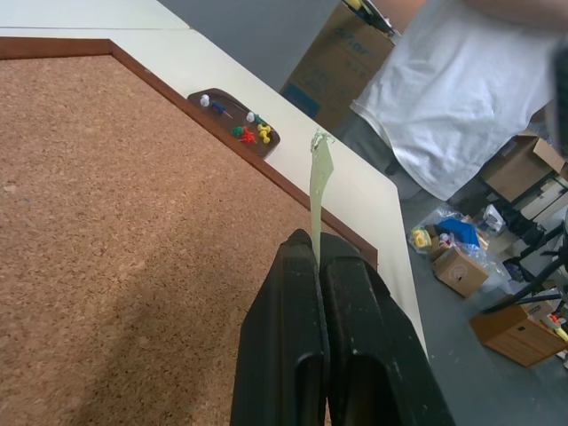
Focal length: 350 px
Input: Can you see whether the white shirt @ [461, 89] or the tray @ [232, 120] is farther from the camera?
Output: The white shirt.
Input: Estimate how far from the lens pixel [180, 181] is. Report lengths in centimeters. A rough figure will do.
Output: Roughly 22 centimeters.
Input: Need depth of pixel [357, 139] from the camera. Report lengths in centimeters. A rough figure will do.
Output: That's 78 centimeters.
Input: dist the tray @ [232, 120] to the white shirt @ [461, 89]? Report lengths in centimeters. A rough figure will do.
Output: I get 53 centimeters.
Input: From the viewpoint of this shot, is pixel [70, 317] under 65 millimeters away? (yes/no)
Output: no
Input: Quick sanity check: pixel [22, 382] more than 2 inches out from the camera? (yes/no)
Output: yes
